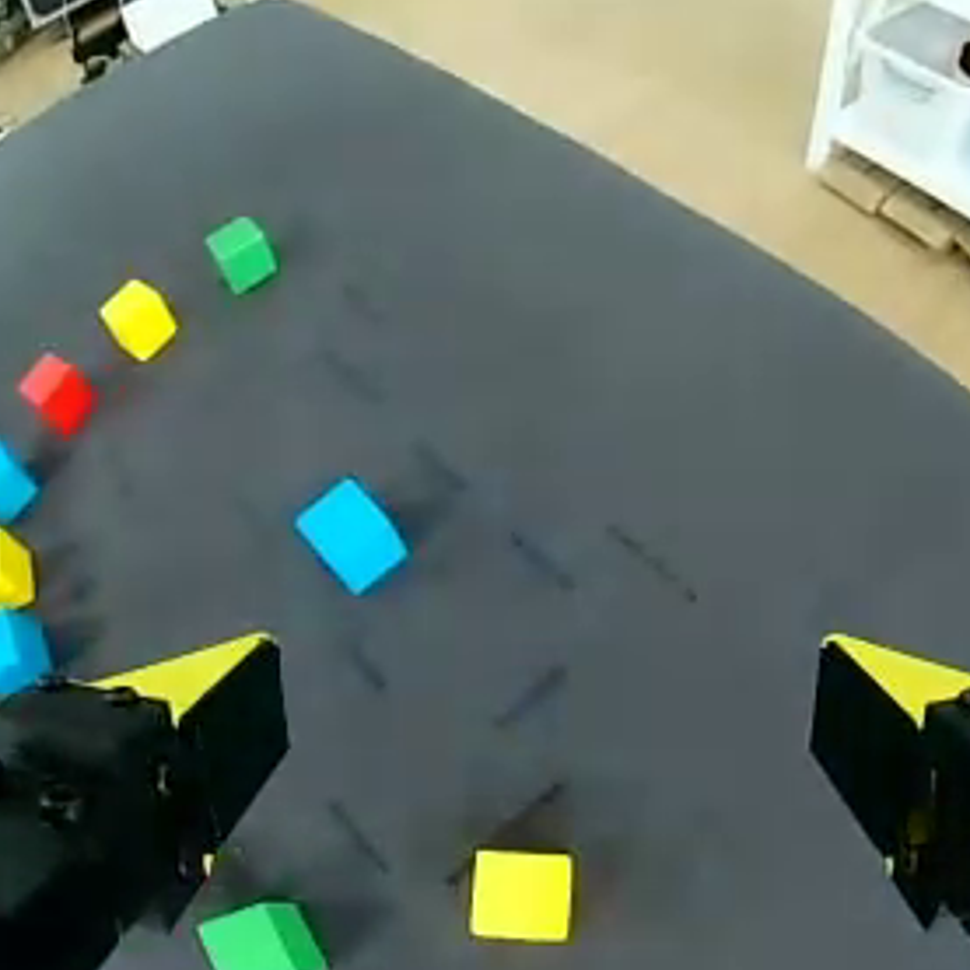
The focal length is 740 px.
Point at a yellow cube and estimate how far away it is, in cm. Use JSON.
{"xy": [523, 891], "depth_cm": 19.5}
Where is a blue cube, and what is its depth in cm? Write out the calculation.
Pixel: (348, 530)
Endpoints: (316, 499), (391, 573)
Span in pixels = sqrt((391 - 316)^2 + (573 - 499)^2) = 105 px
Real span: about 4.3 cm
Depth = focal length * real span / span in pixels = 740 * 4.3 / 105 = 30.3 cm
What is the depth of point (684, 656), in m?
0.274
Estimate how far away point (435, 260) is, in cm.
41.6
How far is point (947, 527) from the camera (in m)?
0.299
